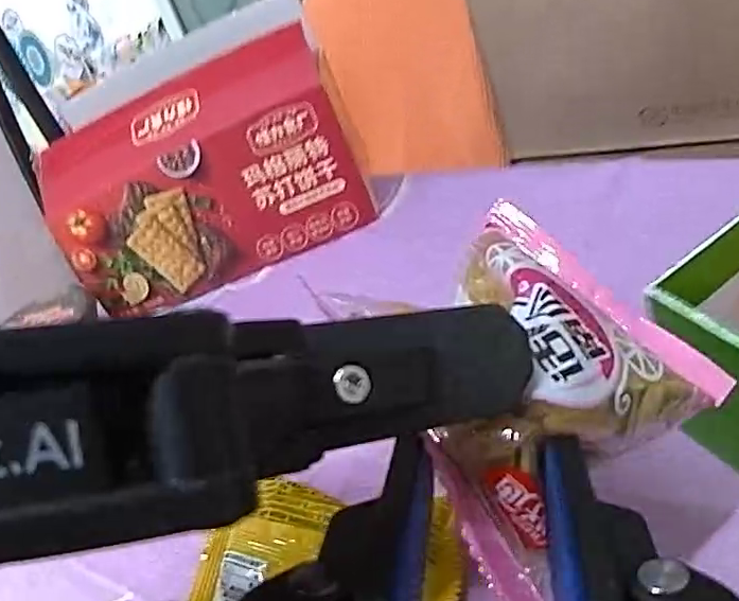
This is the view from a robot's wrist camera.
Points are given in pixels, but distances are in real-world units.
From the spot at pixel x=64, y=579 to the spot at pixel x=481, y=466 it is 0.27 m.
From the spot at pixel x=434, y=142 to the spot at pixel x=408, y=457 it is 0.79 m.
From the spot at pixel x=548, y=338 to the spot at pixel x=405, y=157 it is 0.80 m.
